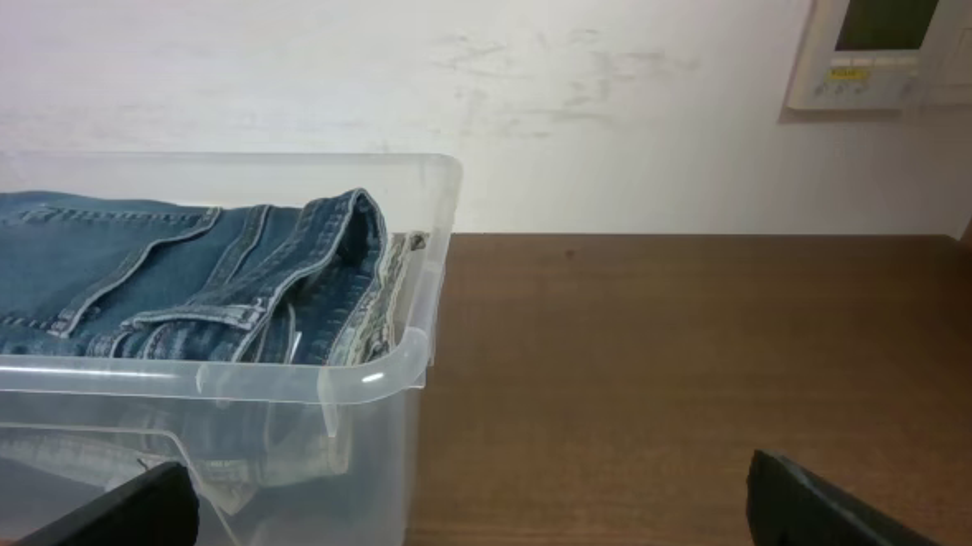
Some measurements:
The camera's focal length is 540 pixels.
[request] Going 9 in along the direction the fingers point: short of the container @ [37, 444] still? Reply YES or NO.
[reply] NO
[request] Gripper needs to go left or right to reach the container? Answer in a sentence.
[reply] To grasp the container, the jaws have to slide left.
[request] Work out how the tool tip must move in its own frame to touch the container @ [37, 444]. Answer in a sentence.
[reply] The TCP reaches the container @ [37, 444] after a tool-frame translation of 7.0 in to the left, 3.3 in down and 4.3 in forward.
